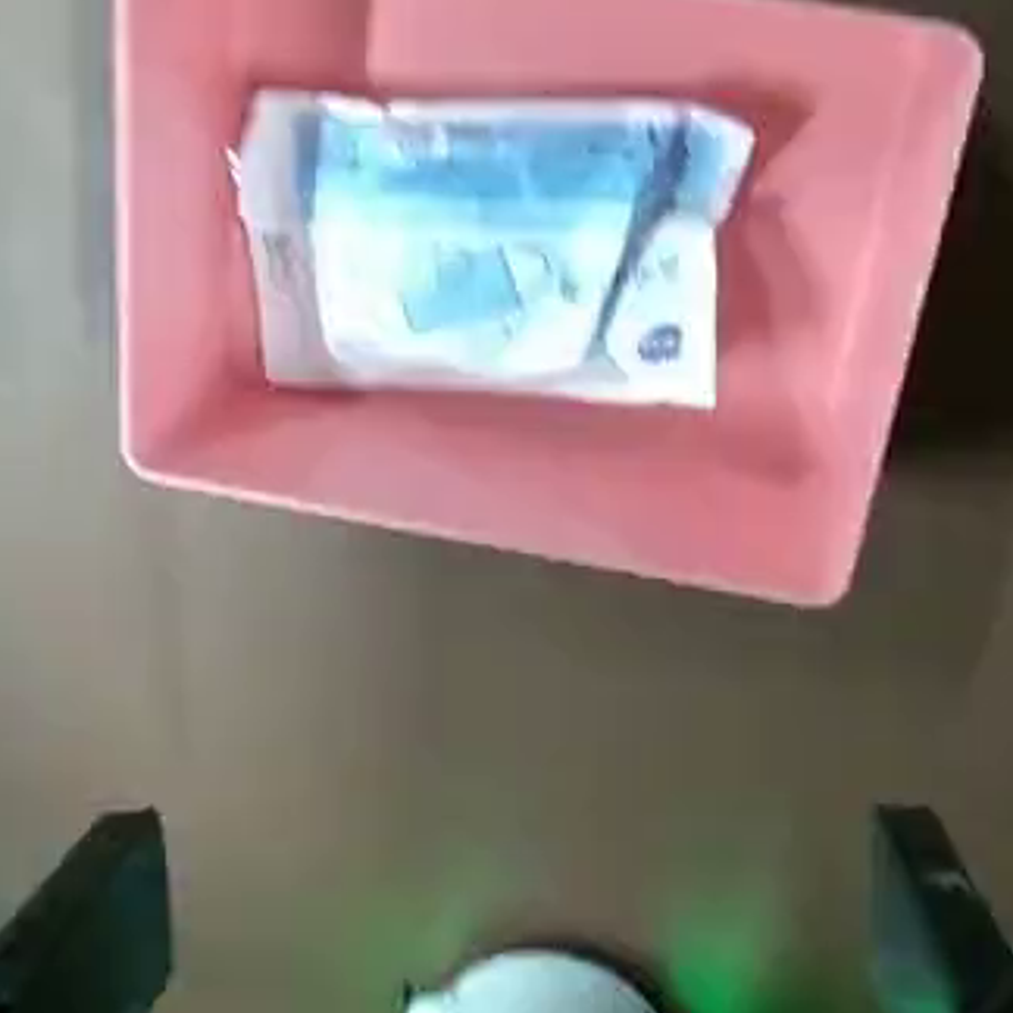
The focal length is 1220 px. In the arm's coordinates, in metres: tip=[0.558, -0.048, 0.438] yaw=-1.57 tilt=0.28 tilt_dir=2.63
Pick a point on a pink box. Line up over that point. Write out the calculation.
Pink box: at (739, 498)
Spot straight below the gripper: (708, 193)
Offset right in the picture ≈ 0.019 m
Offset up in the picture ≈ -0.146 m
Picture right, in the arm's axes = (cos(yaw), sin(yaw)) = (cos(-1.57), sin(-1.57)) = (0.001, -1.000)
Picture up, in the arm's axes = (-sin(yaw), cos(yaw)) = (1.000, 0.001)
Move = offset right × picture right + offset up × picture up = 0.019 × (0.001, -1.000) + (-0.146) × (1.000, 0.001) = (-0.146, -0.019) m
New position = tip + move = (0.558, -0.048) + (-0.146, -0.019) = (0.412, -0.067) m
Distance to move = √((-0.146)² + (-0.019)²) = 0.147 m
Lined up already (within 0.02 m)? 0.147 ≥ 0.02, so no
